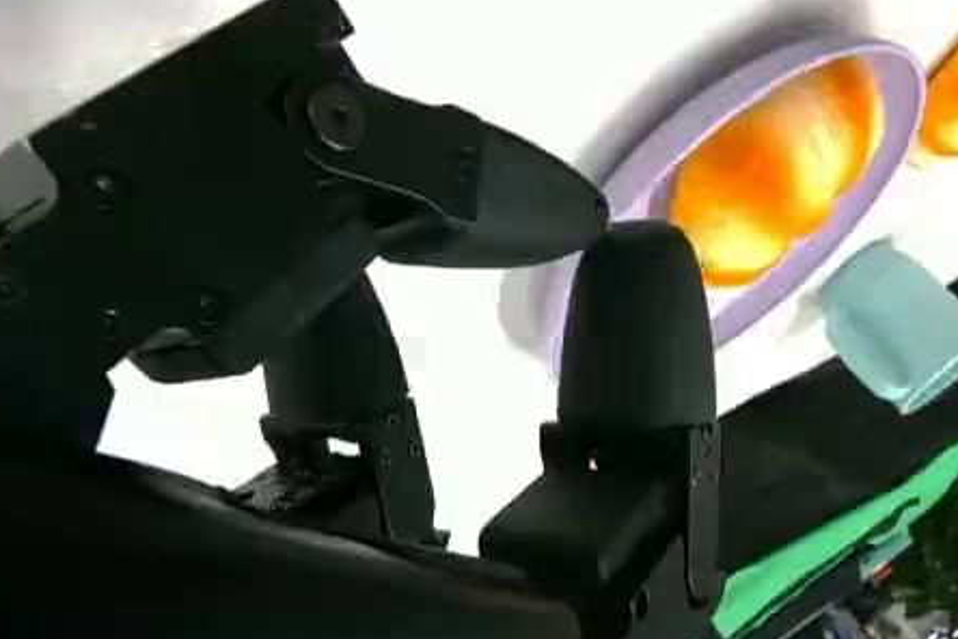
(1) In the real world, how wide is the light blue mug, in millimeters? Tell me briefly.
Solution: Looks like 79 mm.
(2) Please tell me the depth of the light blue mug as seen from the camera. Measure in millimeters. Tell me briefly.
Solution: The camera is 532 mm from the light blue mug.
